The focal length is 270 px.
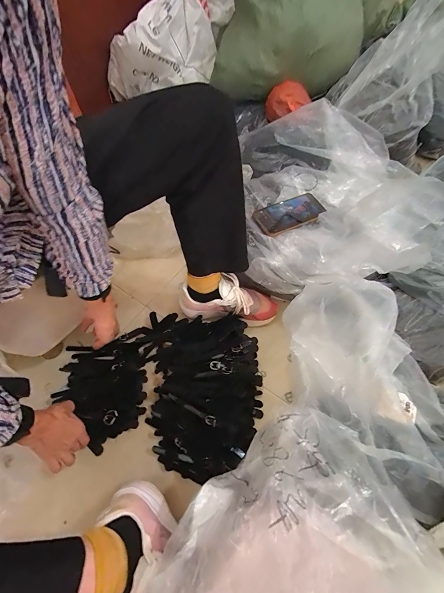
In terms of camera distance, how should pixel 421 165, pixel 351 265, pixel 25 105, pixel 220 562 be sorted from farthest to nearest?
pixel 421 165
pixel 351 265
pixel 220 562
pixel 25 105

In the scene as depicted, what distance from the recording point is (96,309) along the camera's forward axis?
494mm

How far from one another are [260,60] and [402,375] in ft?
3.345

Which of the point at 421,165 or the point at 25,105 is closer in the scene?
the point at 25,105

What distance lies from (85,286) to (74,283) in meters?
0.015

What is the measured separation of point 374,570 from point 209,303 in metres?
0.461

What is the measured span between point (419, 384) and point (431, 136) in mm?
985

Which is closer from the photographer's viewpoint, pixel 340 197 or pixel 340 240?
pixel 340 240

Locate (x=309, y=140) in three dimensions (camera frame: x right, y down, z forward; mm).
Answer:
(237, -425, 739)

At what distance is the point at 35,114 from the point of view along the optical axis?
19.9 cm

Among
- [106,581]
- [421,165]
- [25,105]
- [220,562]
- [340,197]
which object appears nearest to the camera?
[25,105]

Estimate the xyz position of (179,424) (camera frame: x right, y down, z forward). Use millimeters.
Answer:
(-83, 248, 528)

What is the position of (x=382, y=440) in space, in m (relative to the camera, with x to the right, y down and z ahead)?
(0.273, 0.244, 0.461)

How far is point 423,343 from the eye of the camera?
567 mm

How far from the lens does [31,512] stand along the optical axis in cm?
45.2

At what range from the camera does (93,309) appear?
494 mm

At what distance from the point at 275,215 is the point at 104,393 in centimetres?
53.0

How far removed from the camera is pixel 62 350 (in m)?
0.646

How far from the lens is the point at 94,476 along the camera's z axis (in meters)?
0.518

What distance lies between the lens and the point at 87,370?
59.3cm

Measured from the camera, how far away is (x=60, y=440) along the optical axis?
1.485ft

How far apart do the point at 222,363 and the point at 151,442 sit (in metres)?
0.219
